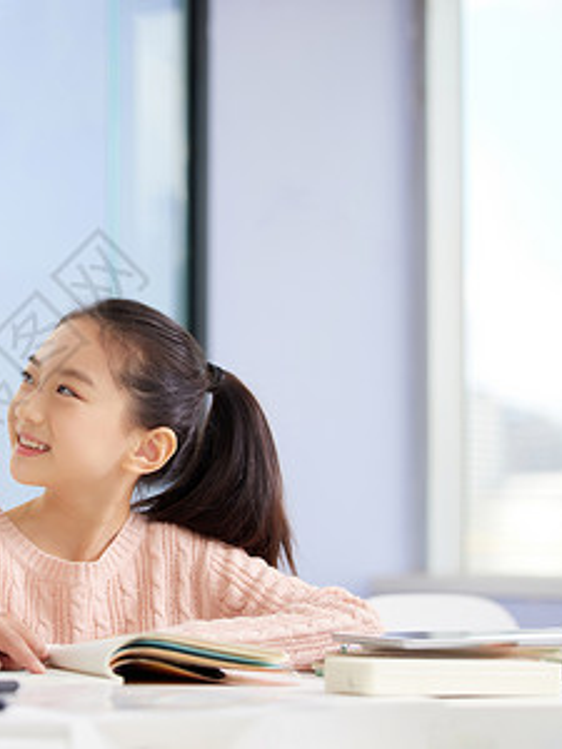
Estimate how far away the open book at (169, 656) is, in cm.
246.9
